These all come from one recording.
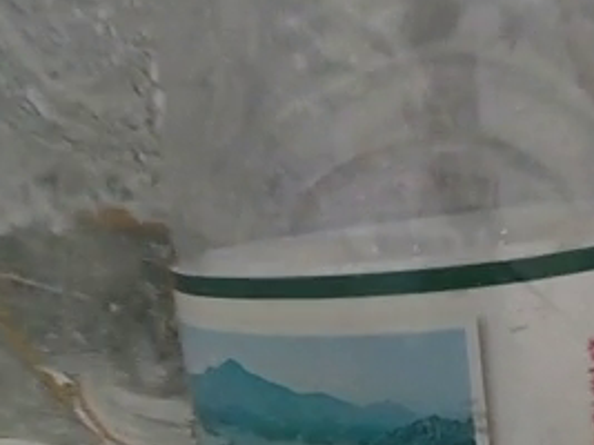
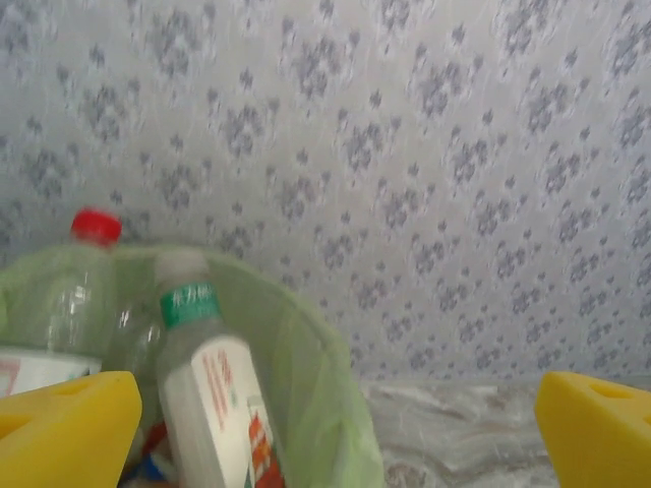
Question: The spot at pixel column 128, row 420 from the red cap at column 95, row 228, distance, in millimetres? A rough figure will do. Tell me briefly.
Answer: That's roughly 241 mm.

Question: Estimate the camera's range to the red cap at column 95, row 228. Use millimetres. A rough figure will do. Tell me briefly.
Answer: Roughly 289 mm.

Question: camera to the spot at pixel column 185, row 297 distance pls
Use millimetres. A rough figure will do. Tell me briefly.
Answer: 292 mm, roughly.

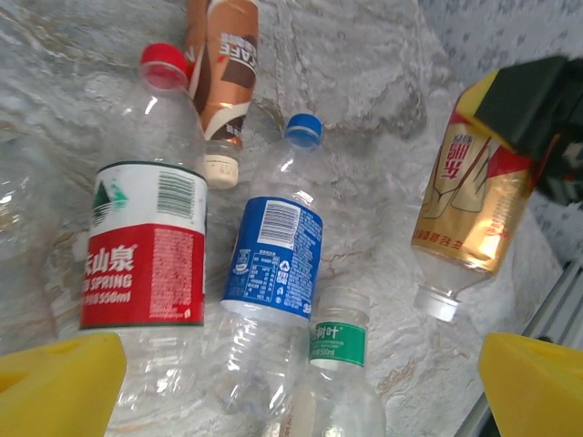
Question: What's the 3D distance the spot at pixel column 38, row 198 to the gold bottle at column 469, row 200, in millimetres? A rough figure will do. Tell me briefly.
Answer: Best guess: 268 mm.

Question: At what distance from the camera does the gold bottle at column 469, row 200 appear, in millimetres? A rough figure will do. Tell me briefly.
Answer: Roughly 252 mm.

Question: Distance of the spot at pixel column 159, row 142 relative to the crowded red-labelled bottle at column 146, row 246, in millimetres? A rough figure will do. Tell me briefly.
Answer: Best guess: 85 mm.

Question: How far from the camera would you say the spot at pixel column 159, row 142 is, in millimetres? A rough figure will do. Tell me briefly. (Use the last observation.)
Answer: Close to 239 mm.

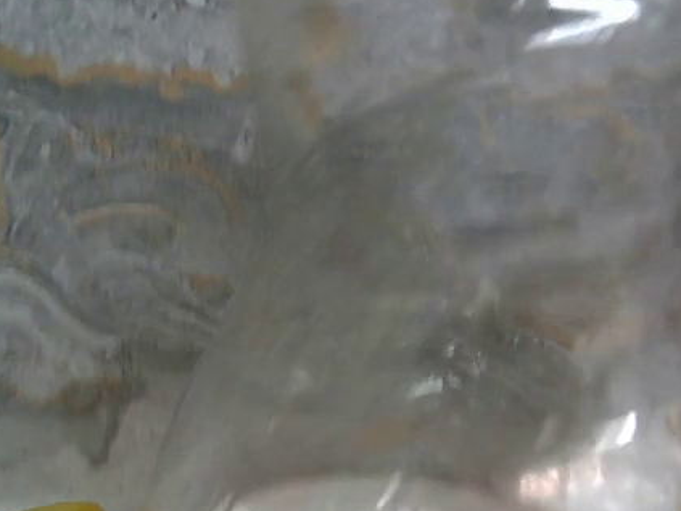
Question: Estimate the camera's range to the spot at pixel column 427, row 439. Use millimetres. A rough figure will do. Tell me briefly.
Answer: The spot at pixel column 427, row 439 sits about 109 mm away.

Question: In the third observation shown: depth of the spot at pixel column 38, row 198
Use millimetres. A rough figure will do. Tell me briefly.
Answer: Depth: 188 mm.

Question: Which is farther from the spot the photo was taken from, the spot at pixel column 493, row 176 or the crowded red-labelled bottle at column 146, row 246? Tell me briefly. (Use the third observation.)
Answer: The farther one is the spot at pixel column 493, row 176.

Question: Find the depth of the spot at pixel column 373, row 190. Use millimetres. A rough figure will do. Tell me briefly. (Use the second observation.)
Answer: Its depth is about 422 mm.

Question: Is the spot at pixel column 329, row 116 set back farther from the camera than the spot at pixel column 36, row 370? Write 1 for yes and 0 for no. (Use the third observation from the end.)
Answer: 1

